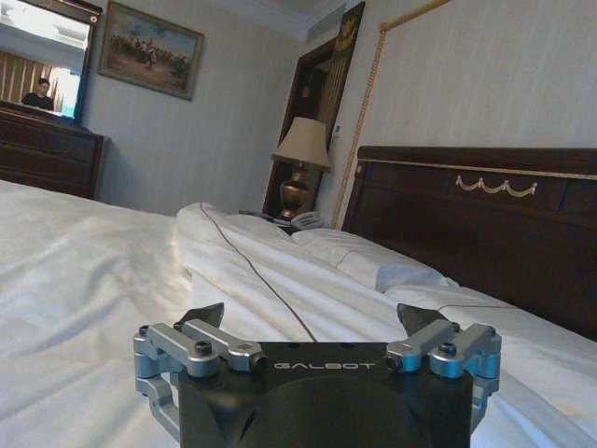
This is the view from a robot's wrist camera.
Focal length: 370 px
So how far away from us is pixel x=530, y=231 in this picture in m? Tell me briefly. Estimated at 1.17 m.
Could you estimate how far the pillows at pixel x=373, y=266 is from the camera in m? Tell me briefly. Roughly 1.31 m.
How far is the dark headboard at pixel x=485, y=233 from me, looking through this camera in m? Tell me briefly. Its depth is about 1.32 m.
